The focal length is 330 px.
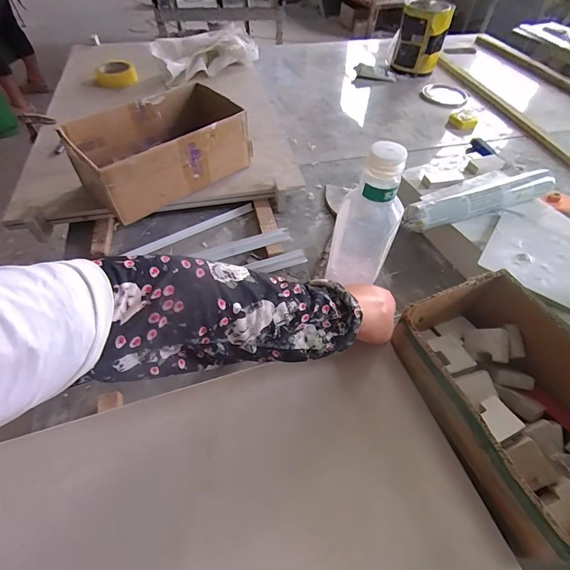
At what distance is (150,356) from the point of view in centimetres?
26.9

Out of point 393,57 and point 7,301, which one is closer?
point 7,301

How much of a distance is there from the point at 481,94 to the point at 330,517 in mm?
1192

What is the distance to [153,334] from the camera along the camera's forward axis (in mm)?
257

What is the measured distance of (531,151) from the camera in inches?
32.38

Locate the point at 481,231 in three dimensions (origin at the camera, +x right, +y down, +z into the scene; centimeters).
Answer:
(31.3, -8.6, 53.4)

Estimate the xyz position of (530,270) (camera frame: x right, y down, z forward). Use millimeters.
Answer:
(352, -21, 480)

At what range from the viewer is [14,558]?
30.7 cm

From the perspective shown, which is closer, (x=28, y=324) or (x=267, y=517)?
(x=28, y=324)

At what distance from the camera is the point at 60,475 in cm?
34.8

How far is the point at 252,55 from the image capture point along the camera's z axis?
0.978 metres

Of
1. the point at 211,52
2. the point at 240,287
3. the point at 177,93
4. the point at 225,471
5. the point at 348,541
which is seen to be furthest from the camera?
the point at 211,52

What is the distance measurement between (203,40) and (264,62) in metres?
0.295

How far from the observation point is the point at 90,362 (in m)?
0.228

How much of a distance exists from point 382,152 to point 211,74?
0.809m

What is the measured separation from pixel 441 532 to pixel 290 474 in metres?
0.155

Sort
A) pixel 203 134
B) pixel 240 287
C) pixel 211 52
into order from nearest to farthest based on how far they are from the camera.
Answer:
pixel 240 287, pixel 203 134, pixel 211 52

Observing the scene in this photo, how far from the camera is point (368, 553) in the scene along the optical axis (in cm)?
31.9

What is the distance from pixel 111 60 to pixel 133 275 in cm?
96.1

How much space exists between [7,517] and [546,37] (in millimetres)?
2687

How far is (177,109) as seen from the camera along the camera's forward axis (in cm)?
64.9

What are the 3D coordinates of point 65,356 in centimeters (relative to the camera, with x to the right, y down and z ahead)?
(-13.6, 4.5, 20.7)

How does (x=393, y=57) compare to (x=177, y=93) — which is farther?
(x=393, y=57)
